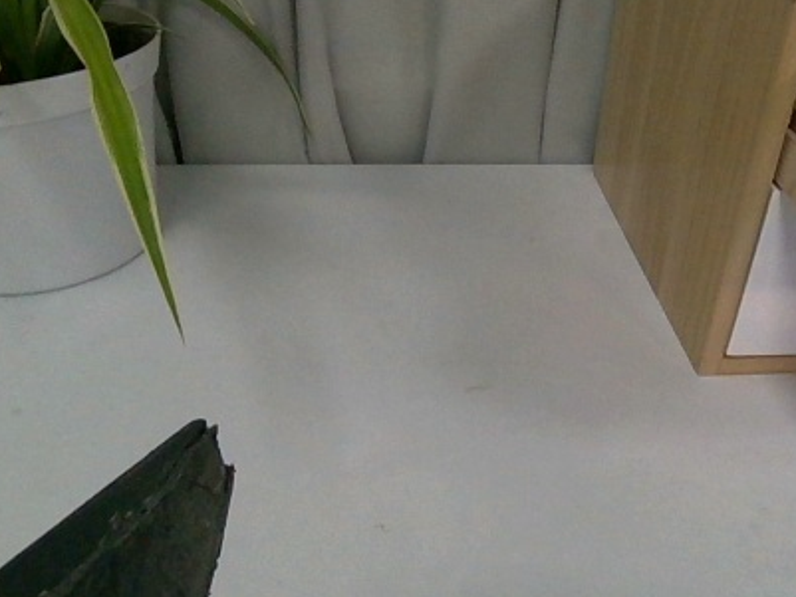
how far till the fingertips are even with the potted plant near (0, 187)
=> Looks like 12.5 inches.
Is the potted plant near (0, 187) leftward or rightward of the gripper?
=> Hmm, left.
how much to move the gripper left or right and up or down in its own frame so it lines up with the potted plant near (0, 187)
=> Move the gripper 10.3 inches left and 3.7 inches down.
